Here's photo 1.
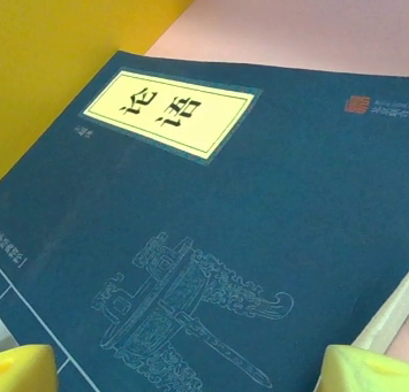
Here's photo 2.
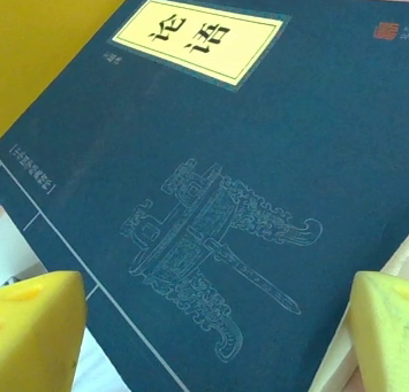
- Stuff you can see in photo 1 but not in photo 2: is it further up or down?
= up
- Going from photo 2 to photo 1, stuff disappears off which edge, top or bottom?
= bottom
